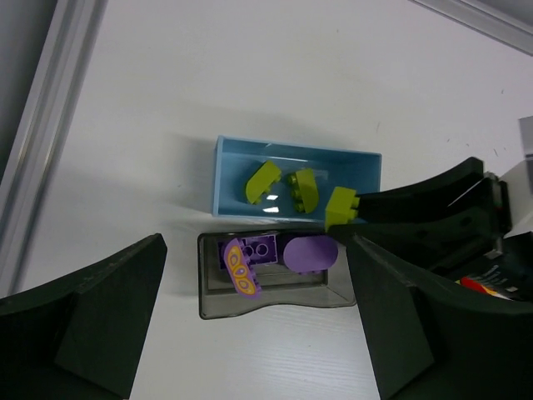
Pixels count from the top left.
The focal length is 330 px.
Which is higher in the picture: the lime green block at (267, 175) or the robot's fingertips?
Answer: The lime green block at (267, 175)
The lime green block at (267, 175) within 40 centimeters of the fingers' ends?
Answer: Yes
